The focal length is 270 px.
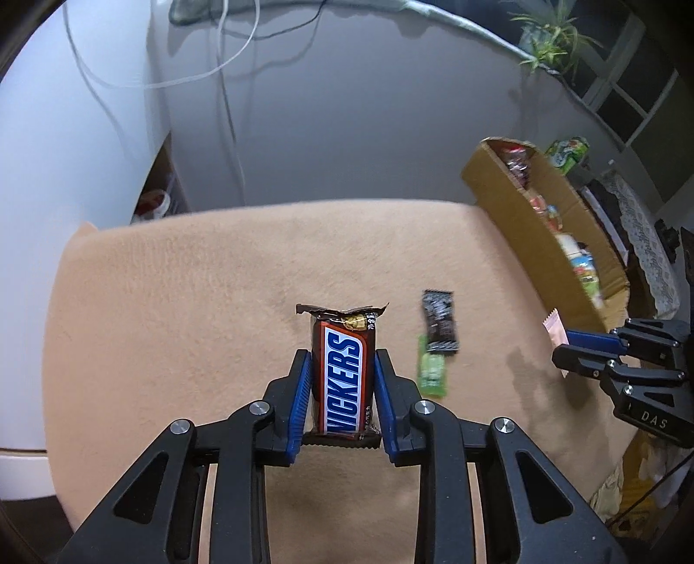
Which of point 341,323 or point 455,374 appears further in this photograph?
point 455,374

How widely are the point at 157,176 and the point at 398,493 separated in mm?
729

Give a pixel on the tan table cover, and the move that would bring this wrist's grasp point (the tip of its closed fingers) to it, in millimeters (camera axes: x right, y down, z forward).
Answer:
(194, 304), offset (-105, -23, 39)

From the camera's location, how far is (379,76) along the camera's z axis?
0.42m

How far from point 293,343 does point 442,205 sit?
205 mm

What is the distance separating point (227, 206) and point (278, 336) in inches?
26.52

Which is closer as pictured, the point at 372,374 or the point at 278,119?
the point at 372,374

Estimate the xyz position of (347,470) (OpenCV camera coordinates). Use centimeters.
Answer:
(0.3, 11.6, 14.3)

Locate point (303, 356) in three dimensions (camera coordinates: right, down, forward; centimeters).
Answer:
(-1.6, 2.8, 10.8)

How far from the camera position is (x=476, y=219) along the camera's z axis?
0.26 m

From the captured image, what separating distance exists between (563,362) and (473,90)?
634mm

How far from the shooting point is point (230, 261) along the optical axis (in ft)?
0.61

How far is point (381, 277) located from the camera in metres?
0.20

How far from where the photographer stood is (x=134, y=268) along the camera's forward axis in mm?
169

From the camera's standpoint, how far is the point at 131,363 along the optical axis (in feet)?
0.46

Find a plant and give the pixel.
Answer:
(549, 38)

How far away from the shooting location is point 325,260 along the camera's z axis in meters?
0.20

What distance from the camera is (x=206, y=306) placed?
0.17 meters

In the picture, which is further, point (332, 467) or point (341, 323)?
point (332, 467)
